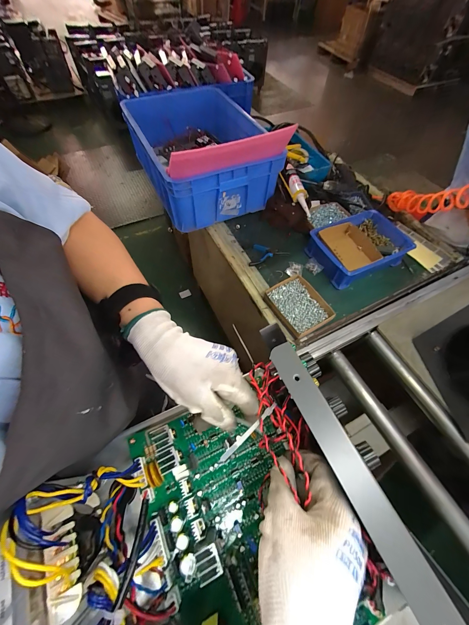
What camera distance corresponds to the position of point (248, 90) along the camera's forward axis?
1089mm

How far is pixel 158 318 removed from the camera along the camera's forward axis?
0.251 m

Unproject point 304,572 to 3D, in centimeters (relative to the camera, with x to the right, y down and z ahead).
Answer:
(4.2, 15.9, 14.9)

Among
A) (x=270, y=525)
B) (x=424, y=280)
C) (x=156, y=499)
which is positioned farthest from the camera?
(x=424, y=280)

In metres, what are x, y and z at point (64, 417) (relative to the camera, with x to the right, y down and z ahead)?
(-0.129, 0.080, 0.185)

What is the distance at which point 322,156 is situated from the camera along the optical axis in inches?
41.03

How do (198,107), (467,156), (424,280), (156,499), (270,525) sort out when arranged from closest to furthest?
(270,525), (156,499), (467,156), (424,280), (198,107)

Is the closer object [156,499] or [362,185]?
[156,499]

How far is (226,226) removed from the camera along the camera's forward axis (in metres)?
0.918

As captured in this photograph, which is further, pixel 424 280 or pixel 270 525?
pixel 424 280

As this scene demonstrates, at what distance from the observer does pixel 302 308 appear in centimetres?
74.0

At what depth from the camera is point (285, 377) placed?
0.222 metres

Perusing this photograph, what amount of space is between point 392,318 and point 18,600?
0.913m

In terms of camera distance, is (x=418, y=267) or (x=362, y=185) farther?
(x=362, y=185)

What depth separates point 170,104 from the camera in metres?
1.024

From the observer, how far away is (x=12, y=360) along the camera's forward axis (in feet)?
0.551

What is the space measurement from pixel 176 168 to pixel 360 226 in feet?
2.192

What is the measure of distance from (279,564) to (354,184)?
1.260 metres

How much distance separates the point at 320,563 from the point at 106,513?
8.63 inches

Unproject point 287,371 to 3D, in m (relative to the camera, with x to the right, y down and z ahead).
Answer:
(0.048, 0.054, 0.224)

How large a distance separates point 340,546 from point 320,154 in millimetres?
1247

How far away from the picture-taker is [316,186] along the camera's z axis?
0.987m

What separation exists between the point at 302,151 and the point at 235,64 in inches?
17.96
